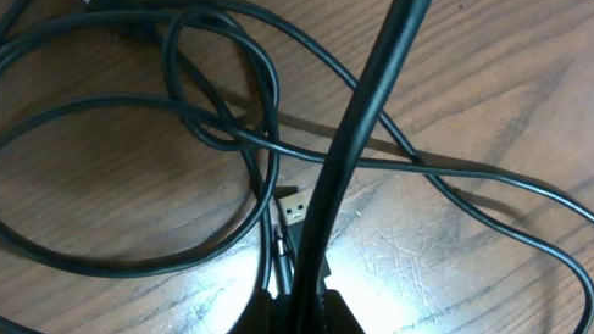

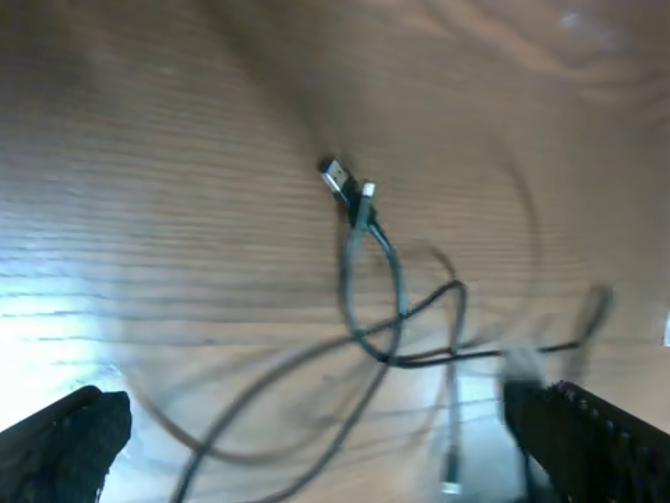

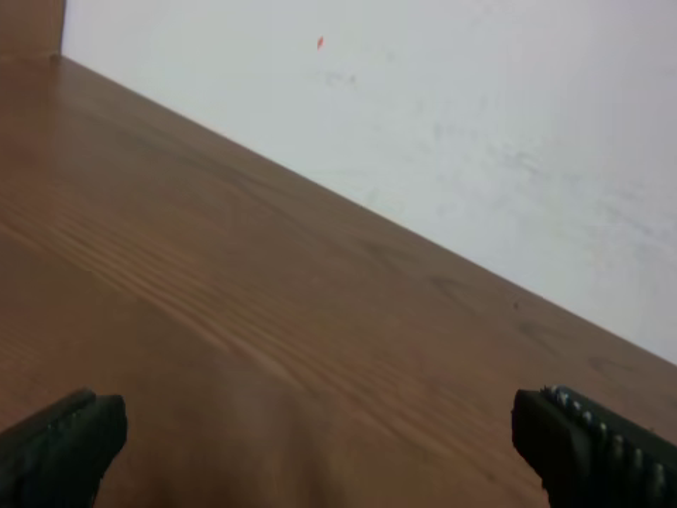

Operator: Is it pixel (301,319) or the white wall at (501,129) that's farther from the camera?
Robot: The white wall at (501,129).
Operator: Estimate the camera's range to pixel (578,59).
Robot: 50.9 cm.
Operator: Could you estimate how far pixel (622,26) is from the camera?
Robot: 48.9 cm.
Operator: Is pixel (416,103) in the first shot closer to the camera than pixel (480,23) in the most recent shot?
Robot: Yes.
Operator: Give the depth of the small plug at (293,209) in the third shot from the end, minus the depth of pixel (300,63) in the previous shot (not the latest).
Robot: -3.8 cm.
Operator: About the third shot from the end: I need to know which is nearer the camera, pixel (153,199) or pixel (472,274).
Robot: Pixel (153,199).
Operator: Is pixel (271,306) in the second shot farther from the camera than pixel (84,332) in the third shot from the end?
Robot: Yes.
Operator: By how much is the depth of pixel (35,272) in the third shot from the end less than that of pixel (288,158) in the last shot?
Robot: 46.6 cm.
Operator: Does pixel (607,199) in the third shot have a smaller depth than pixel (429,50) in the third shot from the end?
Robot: No.
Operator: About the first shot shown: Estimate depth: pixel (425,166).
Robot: 18.6 cm.
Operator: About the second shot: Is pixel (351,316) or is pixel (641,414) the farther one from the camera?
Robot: Pixel (641,414).
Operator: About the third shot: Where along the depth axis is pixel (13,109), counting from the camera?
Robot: 46.6 cm.
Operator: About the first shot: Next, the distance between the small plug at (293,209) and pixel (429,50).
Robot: 9.7 cm.
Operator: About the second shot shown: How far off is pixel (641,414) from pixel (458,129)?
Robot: 53.8 cm.
